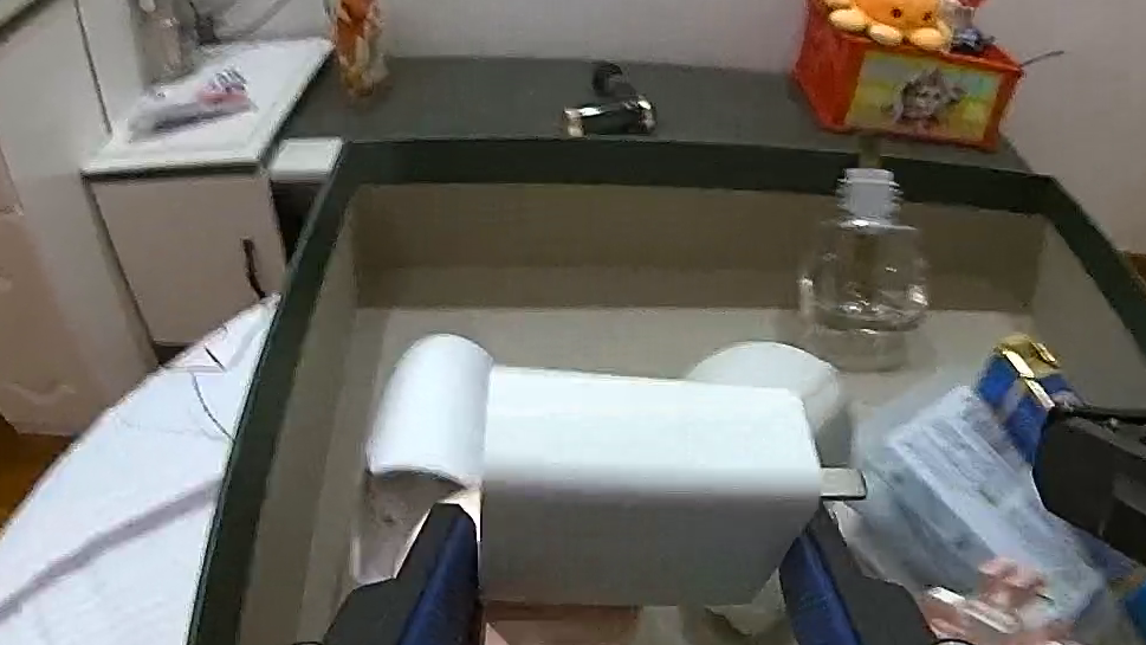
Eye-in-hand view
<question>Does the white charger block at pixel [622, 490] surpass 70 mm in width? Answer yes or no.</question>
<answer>no</answer>
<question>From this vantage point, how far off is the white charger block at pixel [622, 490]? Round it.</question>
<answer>around 10 cm</answer>
